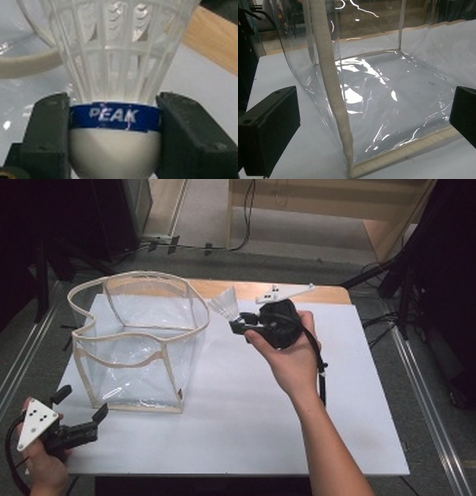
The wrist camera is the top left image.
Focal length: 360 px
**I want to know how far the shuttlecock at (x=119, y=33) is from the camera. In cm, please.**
10 centimeters or so.

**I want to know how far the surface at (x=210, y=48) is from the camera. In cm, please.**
49 centimeters or so.

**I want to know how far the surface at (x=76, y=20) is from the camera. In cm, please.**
10 centimeters or so.

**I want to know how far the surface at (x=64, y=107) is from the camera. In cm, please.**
10 centimeters or so.

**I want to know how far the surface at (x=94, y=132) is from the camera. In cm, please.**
10 centimeters or so.

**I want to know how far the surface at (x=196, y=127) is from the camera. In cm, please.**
9 centimeters or so.

